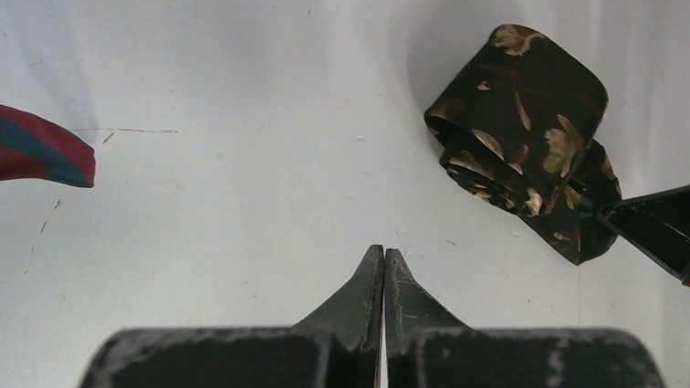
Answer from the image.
4 centimeters of clearance, enough for the fabric at (514, 116)? (Y/N) N
